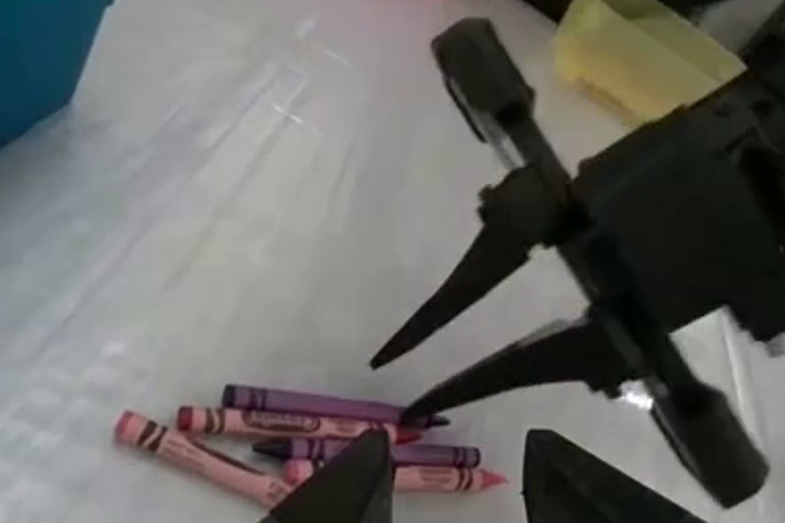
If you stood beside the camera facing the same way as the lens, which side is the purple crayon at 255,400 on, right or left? left
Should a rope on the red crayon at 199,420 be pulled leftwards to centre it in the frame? no
